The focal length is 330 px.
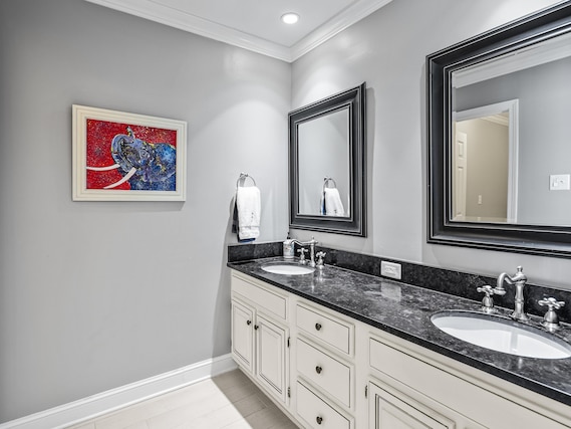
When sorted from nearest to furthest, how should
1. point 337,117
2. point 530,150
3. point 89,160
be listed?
1. point 530,150
2. point 89,160
3. point 337,117

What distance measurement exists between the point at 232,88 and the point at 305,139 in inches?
26.8

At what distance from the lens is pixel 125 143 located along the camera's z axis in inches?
81.7

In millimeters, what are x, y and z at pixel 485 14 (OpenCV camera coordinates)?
(922, -923, 1541)

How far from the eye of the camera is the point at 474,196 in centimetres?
160

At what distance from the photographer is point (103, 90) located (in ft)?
6.61

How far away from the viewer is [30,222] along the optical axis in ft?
5.96

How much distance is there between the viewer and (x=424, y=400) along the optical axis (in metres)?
1.14

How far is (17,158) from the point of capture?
177cm

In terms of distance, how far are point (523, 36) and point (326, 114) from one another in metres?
1.23

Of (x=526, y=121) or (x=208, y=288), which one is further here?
(x=208, y=288)

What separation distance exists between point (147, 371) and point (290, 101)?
2.32m

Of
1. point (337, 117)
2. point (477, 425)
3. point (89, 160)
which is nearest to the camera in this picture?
point (477, 425)

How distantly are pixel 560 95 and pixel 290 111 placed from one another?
1.89 m

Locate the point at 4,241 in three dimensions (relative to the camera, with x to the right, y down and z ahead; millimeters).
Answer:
(-1498, 144, 1750)

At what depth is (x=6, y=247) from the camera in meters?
1.76

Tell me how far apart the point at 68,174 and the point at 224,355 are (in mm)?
1653

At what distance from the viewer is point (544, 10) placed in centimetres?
134

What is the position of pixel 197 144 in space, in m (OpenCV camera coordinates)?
(-0.64, -0.51, 2.38)

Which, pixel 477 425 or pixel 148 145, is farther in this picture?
pixel 148 145

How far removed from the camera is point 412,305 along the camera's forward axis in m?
1.49

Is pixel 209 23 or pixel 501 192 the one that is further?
pixel 209 23

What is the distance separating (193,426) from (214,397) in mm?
294
